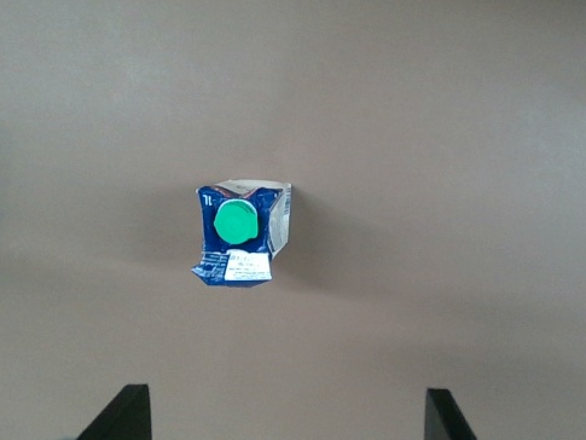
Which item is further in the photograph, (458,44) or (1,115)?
(1,115)

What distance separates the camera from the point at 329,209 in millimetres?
552

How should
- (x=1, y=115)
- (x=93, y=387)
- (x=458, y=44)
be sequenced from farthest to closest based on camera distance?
(x=93, y=387)
(x=1, y=115)
(x=458, y=44)

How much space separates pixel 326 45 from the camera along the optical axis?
528 mm

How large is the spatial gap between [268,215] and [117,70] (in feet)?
0.999

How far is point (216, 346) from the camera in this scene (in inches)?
22.83

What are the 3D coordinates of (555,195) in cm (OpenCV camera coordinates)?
(31.2, -3.0, 53.6)

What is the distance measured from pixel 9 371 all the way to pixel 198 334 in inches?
9.56

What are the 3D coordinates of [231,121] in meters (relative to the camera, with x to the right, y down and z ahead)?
(-0.070, -0.113, 0.544)

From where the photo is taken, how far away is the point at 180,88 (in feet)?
1.779

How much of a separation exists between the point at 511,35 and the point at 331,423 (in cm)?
51.4

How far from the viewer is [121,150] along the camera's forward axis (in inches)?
21.83

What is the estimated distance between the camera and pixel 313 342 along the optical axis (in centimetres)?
57.3

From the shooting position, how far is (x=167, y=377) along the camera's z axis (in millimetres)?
588

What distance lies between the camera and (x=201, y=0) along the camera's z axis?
529 millimetres

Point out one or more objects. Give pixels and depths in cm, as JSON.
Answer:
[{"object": "milk", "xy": [242, 233], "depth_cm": 35.6}]

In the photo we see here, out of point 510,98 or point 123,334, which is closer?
point 510,98

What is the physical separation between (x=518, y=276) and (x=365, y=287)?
188 millimetres
